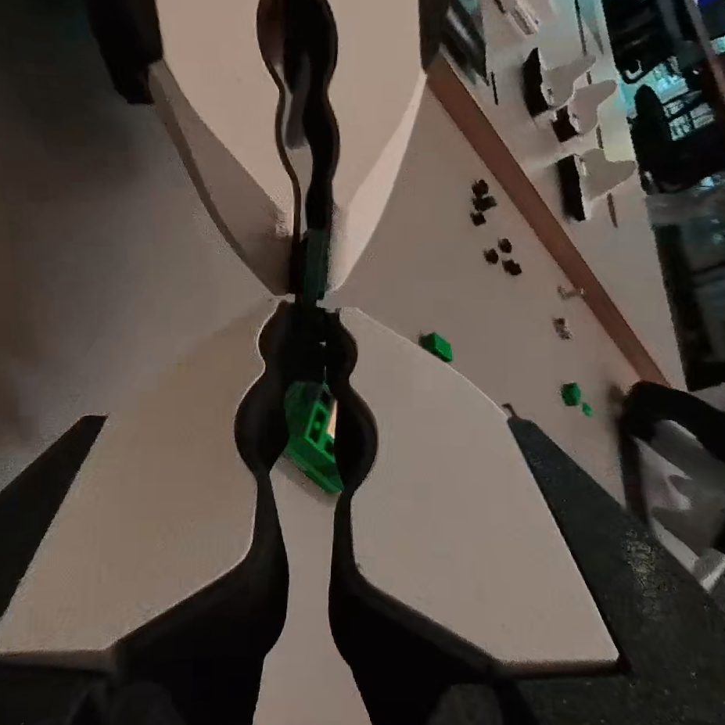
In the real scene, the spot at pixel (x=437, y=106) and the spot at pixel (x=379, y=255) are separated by 18.4 cm, point to point.
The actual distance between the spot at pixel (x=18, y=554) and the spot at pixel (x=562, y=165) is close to 59.3 cm.
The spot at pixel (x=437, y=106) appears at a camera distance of 44.8 cm.
